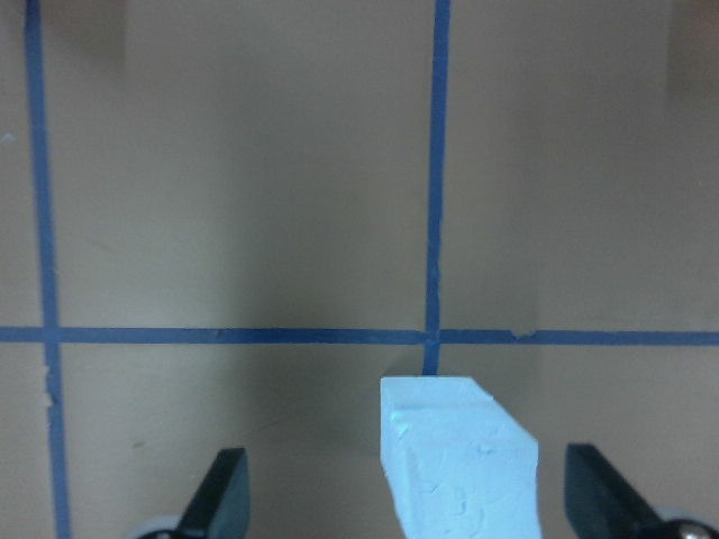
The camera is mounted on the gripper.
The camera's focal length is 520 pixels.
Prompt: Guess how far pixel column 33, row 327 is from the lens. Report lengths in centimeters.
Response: 32.1 cm from the camera.

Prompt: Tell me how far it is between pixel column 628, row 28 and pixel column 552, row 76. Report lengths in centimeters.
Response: Close to 5.9 cm.

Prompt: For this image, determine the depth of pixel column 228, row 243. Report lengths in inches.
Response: It's about 12.9 in away.

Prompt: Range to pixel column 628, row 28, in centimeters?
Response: Roughly 33.5 cm.

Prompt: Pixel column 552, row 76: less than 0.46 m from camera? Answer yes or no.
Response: Yes

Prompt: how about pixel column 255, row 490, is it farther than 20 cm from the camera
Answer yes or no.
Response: Yes

